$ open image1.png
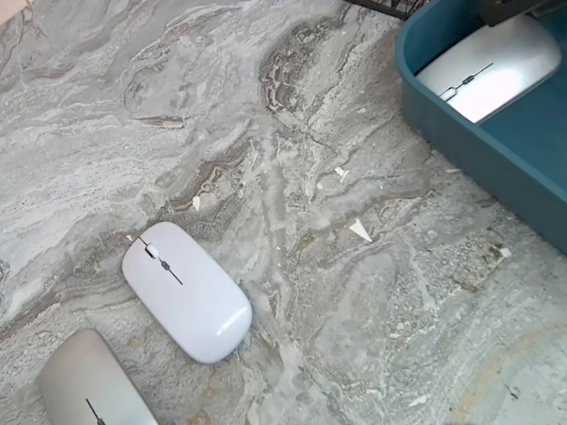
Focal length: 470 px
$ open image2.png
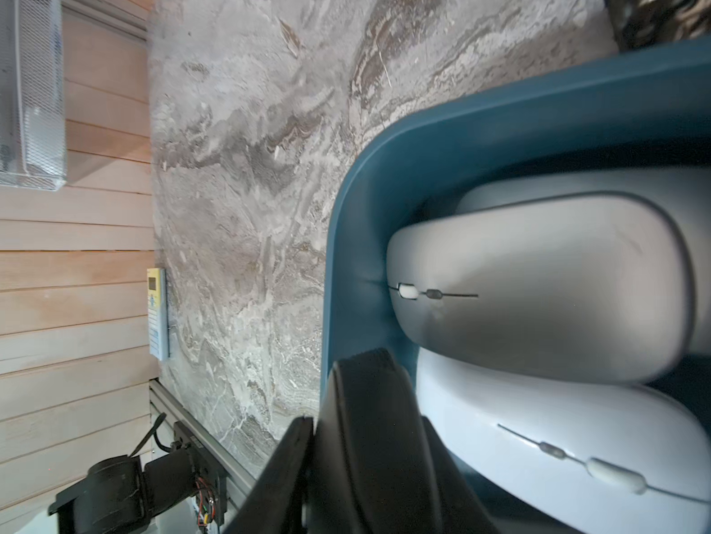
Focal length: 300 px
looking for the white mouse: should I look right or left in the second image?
Right.
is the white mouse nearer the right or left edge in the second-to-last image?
Left.
